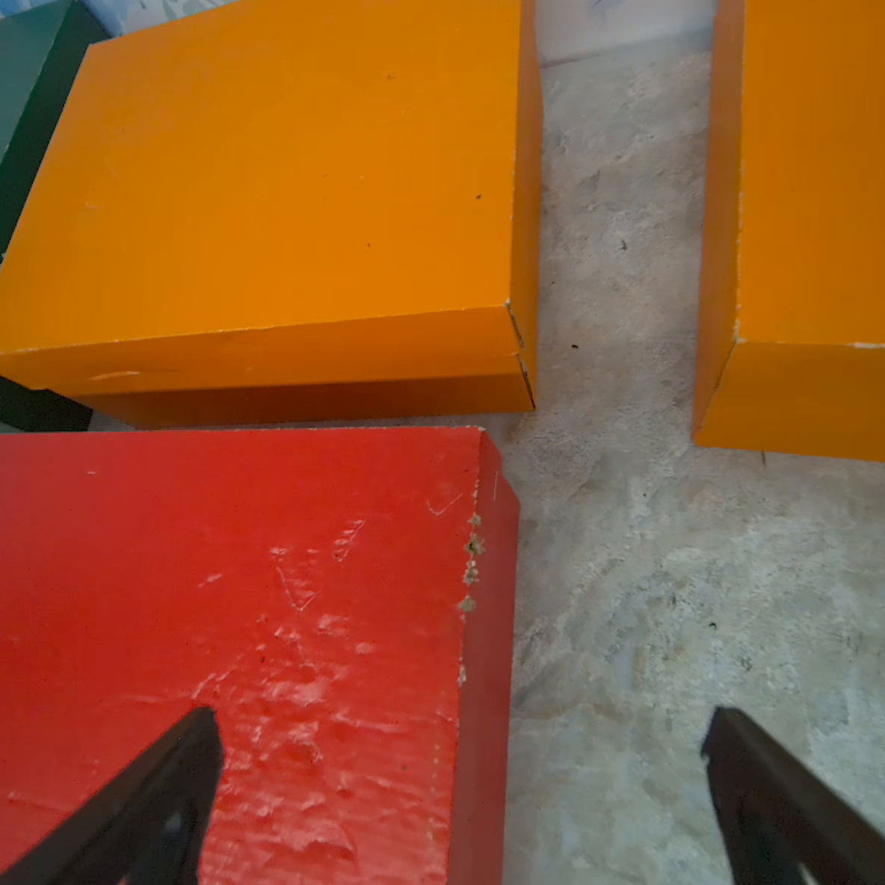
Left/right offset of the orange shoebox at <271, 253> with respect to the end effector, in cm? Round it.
left: 11 cm
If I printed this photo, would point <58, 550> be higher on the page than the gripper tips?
yes
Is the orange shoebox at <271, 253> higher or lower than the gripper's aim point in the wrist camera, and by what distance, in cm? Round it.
up: 5 cm
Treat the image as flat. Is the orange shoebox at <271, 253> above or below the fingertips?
above
